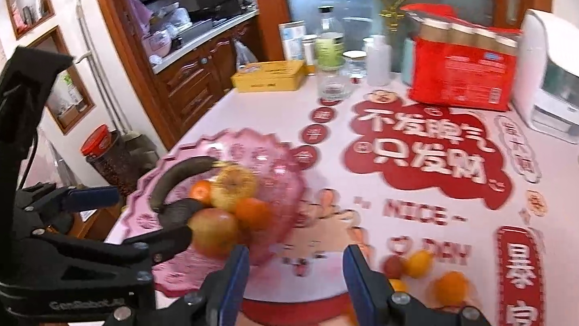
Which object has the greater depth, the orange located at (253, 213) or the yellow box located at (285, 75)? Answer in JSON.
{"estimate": "yellow box"}

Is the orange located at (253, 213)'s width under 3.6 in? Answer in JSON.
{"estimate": true}

